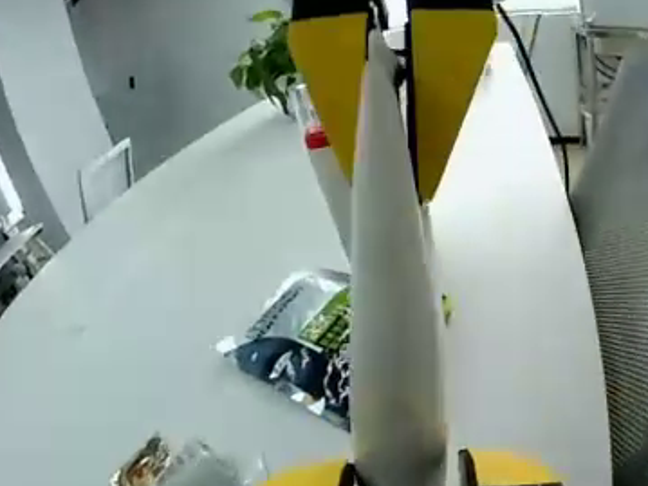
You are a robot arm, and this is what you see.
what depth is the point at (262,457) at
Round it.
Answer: 21 cm
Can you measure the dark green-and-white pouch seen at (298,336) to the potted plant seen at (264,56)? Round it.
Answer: 92 cm
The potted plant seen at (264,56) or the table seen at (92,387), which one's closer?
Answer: the table
